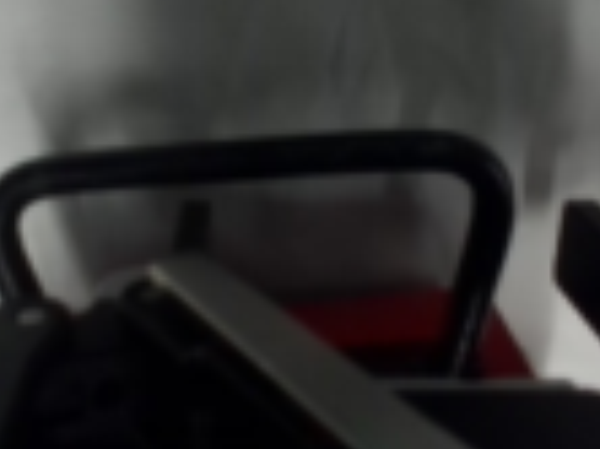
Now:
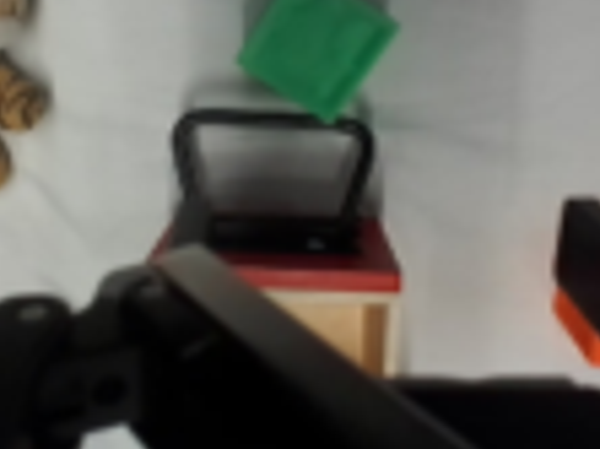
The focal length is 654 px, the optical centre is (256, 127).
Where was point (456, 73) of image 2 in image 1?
out of view
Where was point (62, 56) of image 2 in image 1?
out of view
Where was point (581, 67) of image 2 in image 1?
out of view
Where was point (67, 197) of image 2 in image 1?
out of view
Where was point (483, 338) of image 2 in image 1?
out of view
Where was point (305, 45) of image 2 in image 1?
out of view
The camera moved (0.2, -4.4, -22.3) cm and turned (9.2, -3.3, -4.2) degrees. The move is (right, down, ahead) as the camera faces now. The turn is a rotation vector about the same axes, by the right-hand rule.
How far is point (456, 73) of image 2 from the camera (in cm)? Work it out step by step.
In image 1: out of view, so can't triangulate
Depth ≈ 35.3 cm
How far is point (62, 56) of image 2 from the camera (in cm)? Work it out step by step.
In image 1: out of view, so can't triangulate
Depth ≈ 36.2 cm
